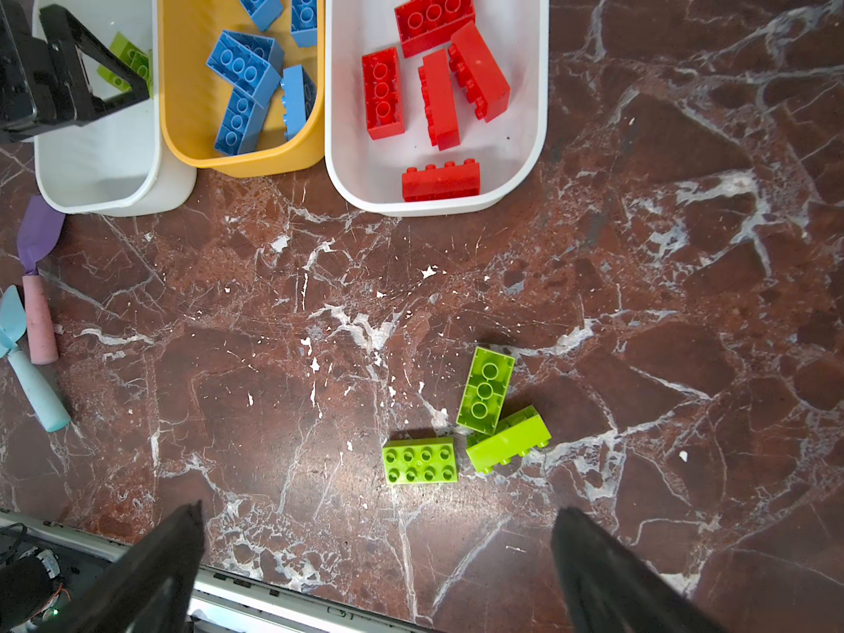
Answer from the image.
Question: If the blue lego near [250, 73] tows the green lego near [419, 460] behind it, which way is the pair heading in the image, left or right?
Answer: left

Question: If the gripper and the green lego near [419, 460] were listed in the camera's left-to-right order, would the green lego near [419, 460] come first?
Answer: no

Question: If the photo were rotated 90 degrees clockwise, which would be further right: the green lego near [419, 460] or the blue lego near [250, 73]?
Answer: the blue lego

